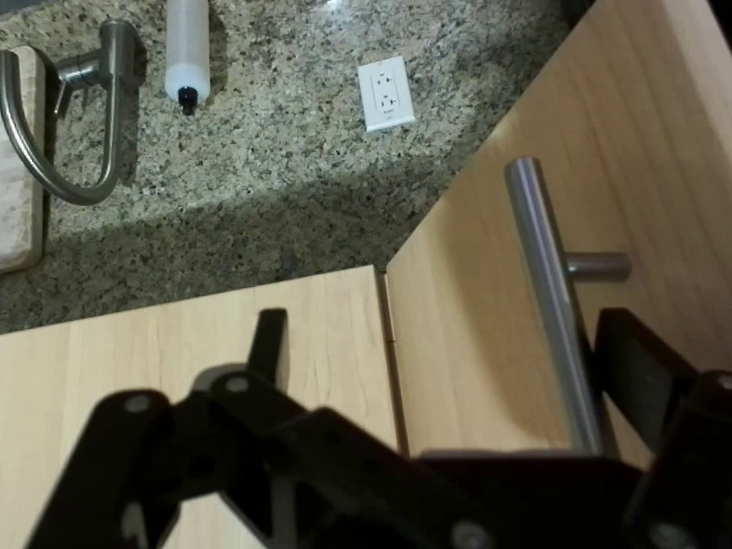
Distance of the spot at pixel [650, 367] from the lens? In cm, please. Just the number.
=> 13.4
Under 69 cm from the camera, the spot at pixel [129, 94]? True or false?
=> False.
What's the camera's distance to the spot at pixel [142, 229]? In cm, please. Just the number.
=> 83.5
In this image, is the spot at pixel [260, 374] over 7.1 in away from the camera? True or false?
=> False.
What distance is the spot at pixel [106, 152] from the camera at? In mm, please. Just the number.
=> 820
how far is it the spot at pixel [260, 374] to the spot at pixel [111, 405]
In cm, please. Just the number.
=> 3.1
